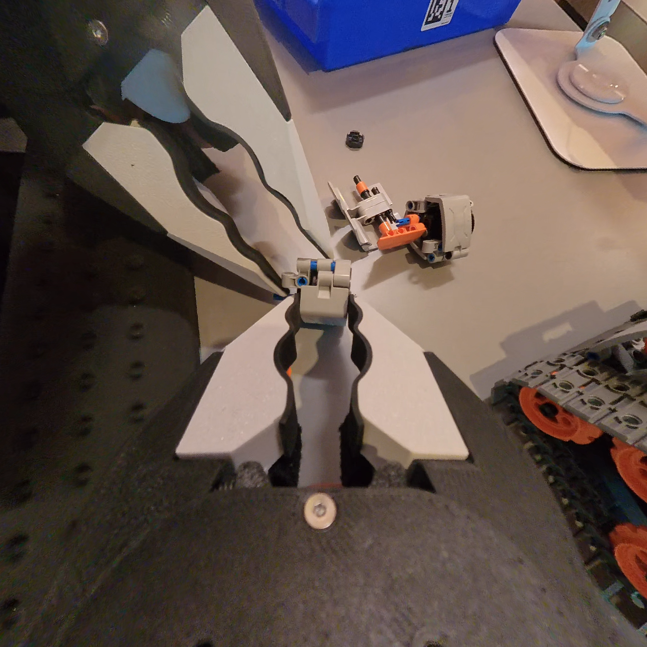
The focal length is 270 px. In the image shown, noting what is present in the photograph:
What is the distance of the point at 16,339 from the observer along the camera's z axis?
0.141m

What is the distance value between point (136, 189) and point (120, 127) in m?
0.021

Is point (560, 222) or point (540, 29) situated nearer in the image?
point (560, 222)

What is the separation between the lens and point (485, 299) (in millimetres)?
197

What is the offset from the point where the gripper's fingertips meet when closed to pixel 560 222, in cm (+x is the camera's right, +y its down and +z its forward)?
(19.9, -7.0, 7.6)

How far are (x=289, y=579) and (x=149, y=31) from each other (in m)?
0.159

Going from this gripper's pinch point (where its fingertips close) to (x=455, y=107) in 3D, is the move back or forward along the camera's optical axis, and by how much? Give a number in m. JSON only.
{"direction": "forward", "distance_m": 0.120}

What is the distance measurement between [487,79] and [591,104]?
0.345 ft

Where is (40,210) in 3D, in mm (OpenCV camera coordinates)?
(-175, -70, 169)

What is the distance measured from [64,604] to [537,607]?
71mm

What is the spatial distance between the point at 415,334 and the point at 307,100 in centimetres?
24.4

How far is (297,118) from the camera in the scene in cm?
24.8

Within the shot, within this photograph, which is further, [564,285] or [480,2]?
[480,2]

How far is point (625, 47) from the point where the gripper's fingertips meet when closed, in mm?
536

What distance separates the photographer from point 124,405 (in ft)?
0.438

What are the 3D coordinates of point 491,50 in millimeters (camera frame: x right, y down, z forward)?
(194, -316, 314)

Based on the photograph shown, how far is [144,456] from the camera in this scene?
62 millimetres

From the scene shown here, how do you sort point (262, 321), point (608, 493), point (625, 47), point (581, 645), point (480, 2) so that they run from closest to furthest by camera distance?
1. point (581, 645)
2. point (262, 321)
3. point (608, 493)
4. point (480, 2)
5. point (625, 47)

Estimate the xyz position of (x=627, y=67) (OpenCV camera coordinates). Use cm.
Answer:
(35.2, -29.5, 31.4)

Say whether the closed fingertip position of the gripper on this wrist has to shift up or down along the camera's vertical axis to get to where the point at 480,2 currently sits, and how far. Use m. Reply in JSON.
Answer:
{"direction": "up", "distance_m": 0.330}

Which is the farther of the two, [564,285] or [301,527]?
[564,285]

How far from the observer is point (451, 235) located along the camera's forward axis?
17.5 centimetres

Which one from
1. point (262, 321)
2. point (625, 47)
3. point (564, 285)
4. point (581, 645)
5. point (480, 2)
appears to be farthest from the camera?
point (625, 47)

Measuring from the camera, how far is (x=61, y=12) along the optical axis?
8.6 cm

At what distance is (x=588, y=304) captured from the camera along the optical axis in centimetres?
20.2

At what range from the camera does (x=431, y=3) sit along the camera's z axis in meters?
0.267

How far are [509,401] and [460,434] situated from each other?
12.9 centimetres
